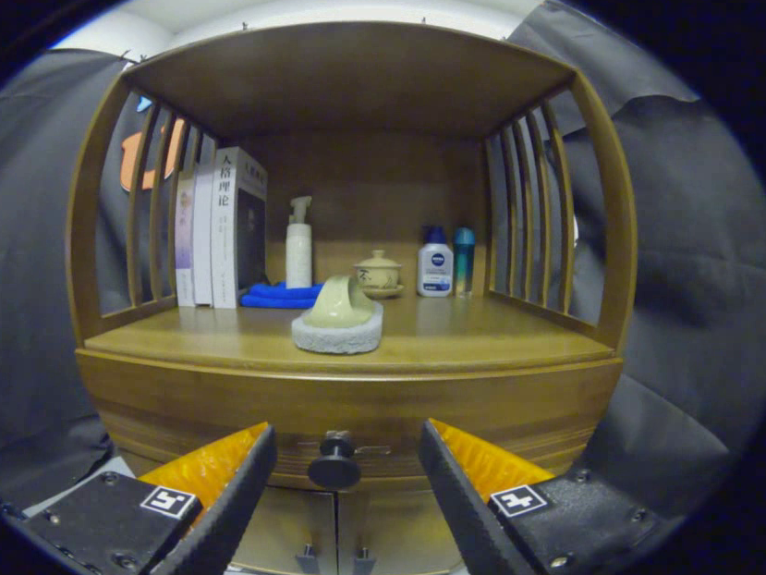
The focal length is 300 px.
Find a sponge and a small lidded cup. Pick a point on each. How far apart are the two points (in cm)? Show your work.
Sponge: pixel (340, 336), depth ≈ 21.9 cm
Small lidded cup: pixel (379, 274), depth ≈ 45.7 cm
Offset across the image ≈ 10.1 cm
Depth offset = 45.7 − 21.9 = 23.8 cm
Total distance = √(offset across the image² + depth offset²) = √(10.1² + 23.8²) = 25.9 cm
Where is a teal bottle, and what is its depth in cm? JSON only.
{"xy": [464, 258], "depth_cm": 50.3}
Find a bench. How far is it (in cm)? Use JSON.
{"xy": [490, 343], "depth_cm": 24.3}
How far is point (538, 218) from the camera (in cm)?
35.4
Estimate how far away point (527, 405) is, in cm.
19.4
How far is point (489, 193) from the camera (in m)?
0.472
